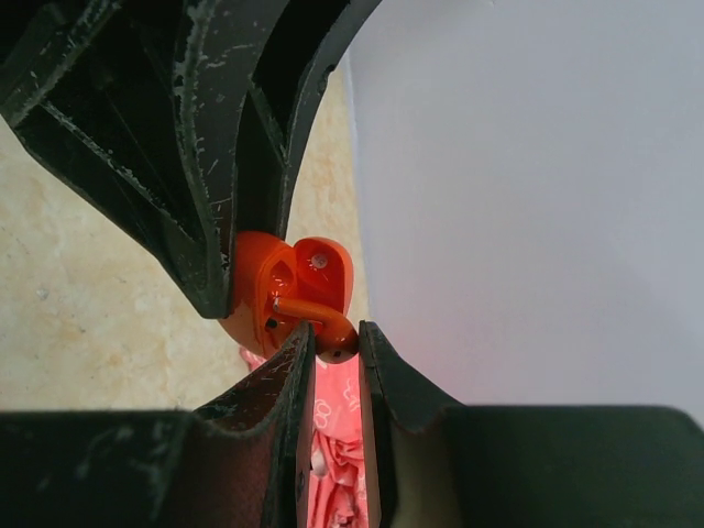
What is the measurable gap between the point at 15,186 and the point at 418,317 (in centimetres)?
61.8

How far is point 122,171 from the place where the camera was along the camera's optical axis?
0.11m

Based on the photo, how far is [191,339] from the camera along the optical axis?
17.81 inches

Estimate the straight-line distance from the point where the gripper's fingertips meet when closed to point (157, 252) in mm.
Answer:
64

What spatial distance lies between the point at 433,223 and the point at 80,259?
538mm

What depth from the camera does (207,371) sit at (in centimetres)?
46.9

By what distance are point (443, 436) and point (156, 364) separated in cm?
43.0

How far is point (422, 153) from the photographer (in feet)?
2.40

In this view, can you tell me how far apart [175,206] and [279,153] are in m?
0.03

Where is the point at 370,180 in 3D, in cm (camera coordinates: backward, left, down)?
(-78.4, -3.3, -15.7)

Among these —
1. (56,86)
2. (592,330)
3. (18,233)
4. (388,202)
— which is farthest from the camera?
(388,202)

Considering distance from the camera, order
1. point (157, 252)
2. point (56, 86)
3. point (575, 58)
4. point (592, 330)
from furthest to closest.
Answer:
point (592, 330), point (575, 58), point (157, 252), point (56, 86)

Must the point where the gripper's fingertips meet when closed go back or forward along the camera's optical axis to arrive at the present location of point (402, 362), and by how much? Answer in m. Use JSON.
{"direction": "back", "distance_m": 0.046}

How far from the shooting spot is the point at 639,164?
23.03 inches

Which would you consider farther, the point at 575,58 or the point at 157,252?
the point at 575,58

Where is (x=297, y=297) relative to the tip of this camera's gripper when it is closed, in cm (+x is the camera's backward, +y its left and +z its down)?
(0.0, 1.5, -1.0)

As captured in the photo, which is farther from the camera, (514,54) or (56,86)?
(514,54)

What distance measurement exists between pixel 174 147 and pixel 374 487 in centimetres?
9.1

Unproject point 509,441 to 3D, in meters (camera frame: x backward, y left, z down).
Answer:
(-0.032, -0.012, 0.013)

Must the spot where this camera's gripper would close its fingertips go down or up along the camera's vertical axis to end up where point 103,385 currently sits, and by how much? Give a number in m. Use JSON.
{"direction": "down", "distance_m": 0.082}

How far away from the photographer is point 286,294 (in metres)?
0.14

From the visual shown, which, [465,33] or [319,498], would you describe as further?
[465,33]

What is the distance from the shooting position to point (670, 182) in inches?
22.47

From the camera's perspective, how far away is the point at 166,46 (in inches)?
3.16

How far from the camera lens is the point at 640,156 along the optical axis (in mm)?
583

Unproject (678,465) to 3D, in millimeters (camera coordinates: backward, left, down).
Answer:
(-31, -24, 15)

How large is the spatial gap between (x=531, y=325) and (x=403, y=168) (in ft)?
1.11
